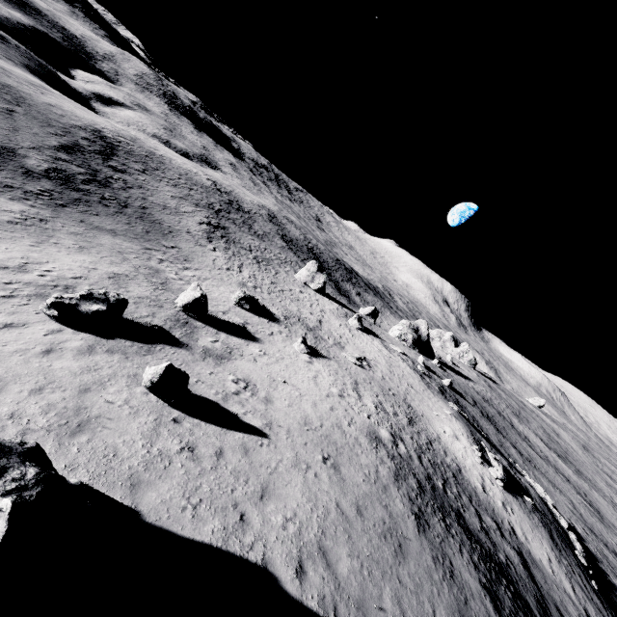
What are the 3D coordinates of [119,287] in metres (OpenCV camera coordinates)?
(-12.55, -1.37, 20.44)

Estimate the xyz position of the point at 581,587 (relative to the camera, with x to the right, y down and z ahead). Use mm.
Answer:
(18715, 19112, 21125)

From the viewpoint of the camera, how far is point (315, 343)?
32156mm

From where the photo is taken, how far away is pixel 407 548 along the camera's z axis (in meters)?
11.7

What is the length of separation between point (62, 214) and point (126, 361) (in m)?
21.7

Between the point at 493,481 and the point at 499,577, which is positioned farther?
the point at 493,481

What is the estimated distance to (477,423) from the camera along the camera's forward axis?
1718 inches

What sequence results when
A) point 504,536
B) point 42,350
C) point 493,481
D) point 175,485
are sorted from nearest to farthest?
point 175,485, point 42,350, point 504,536, point 493,481

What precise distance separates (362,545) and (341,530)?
0.88m

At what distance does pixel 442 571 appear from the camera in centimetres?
1185

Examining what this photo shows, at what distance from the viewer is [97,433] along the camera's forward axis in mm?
8984

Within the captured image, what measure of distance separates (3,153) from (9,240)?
16.8 m

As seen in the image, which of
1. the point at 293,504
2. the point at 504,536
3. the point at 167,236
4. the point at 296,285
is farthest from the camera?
the point at 296,285

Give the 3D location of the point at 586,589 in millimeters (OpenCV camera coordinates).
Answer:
(19426, 19628, 21547)

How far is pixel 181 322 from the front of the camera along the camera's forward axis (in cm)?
2031

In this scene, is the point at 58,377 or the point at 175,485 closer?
the point at 175,485

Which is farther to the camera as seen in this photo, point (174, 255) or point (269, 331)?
point (174, 255)

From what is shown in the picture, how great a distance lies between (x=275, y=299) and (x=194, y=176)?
4461cm

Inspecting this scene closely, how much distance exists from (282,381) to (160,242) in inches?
1023

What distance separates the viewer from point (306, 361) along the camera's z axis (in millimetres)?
25906

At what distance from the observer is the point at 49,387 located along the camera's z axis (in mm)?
9828

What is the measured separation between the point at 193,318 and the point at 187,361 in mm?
6830

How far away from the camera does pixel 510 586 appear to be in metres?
14.3
